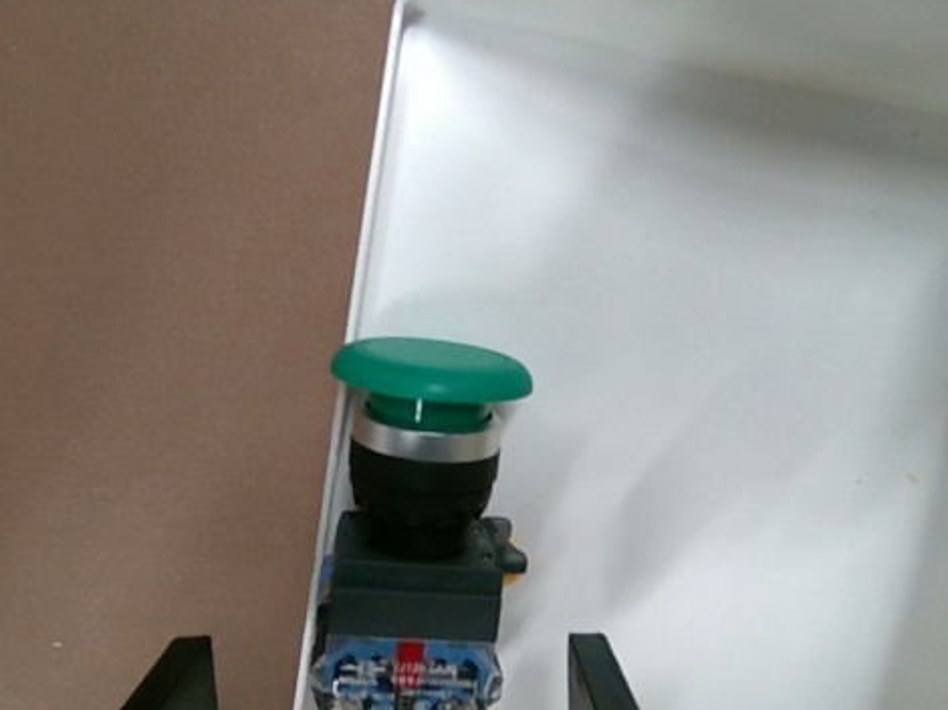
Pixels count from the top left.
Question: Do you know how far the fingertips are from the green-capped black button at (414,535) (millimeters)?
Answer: around 36 mm

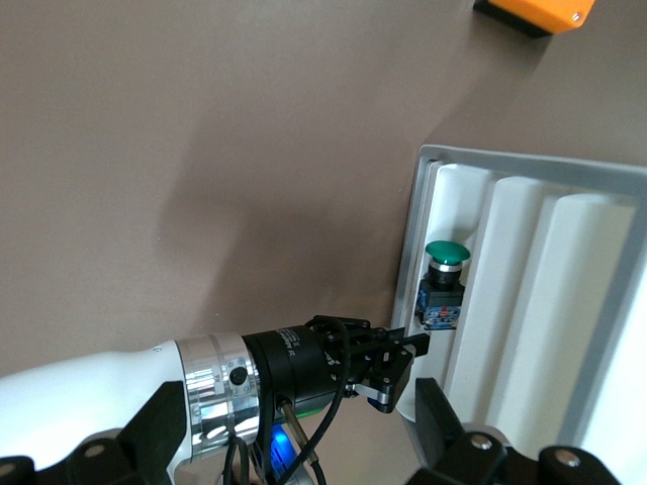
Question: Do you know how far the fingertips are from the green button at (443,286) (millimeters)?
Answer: around 208 mm

